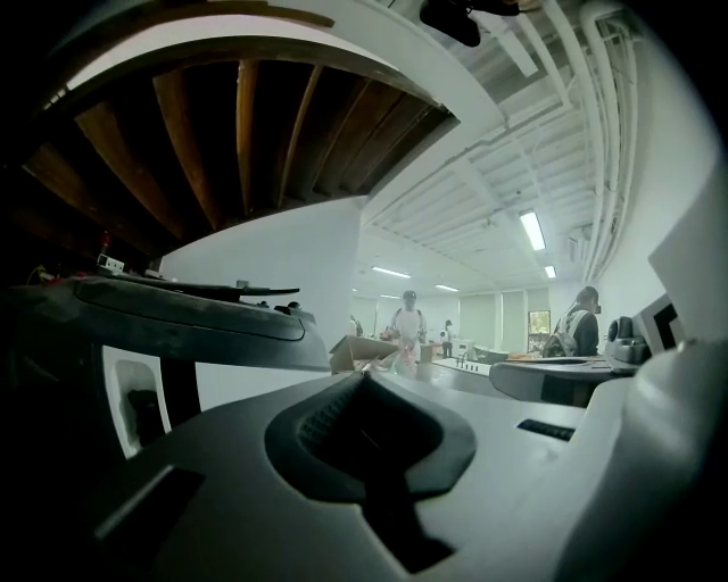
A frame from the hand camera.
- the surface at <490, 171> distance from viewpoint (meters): 1.363
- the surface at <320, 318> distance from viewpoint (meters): 1.678
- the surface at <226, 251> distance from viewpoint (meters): 1.228
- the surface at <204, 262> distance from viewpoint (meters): 1.126
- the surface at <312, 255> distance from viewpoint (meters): 1.654
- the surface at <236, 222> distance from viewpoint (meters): 1.230
